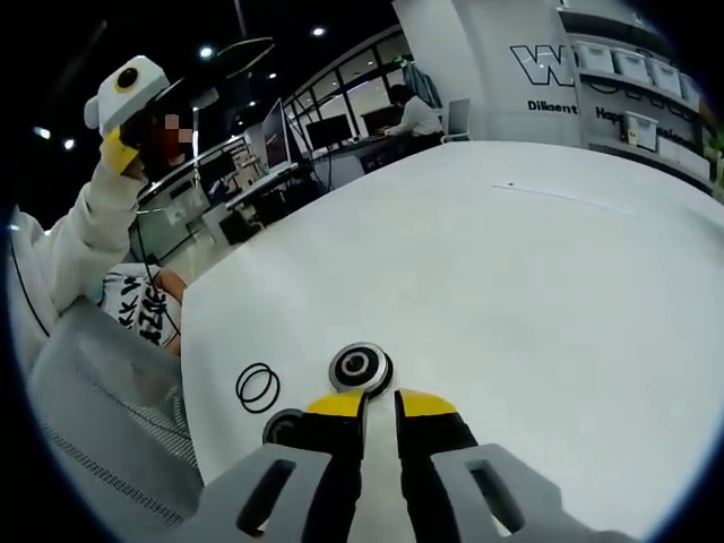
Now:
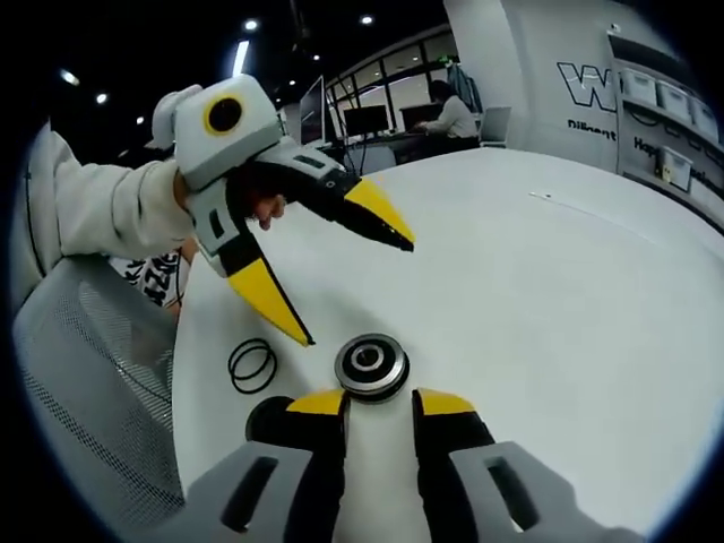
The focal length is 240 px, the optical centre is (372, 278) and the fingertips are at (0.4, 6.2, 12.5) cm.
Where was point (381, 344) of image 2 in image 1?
[366, 350]
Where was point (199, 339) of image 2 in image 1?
[204, 370]
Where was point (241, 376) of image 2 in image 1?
[249, 398]
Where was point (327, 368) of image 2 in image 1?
[323, 377]
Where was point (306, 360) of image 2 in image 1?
[303, 375]
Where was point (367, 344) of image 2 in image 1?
[354, 352]
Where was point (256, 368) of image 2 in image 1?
[261, 389]
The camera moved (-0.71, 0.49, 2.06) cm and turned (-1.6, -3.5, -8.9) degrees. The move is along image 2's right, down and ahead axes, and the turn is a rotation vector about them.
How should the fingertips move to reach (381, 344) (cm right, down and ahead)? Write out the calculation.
In image 1: (366, 350)
Lens distortion: too large to triangulate
Depth by eye: about 13.8 cm
Right of the camera = (x - centre x) * depth / focal length = (381 - 372) * 13.8 / 240 = 0.5 cm
Down from the camera = (y - centre y) * depth / focal length = (344 - 278) * 13.8 / 240 = 3.8 cm
Offset = (right, down, depth) - fingertips = (0.5, 3.8, 13.8) - (0.4, 6.2, 12.5) = (0.1, -2.4, 1.3) cm
Between the fingers? no
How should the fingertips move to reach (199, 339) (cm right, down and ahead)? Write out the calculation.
In image 1: (204, 370)
Lens distortion: too large to triangulate
Depth by eye: about 20.3 cm
Right of the camera: about -18.5 cm
Down from the camera: about 6.6 cm
Offset = (right, down, depth) - fingertips = (-18.5, 6.6, 20.3) - (0.4, 6.2, 12.5) = (-18.9, 0.4, 7.8) cm
Between the fingers? no
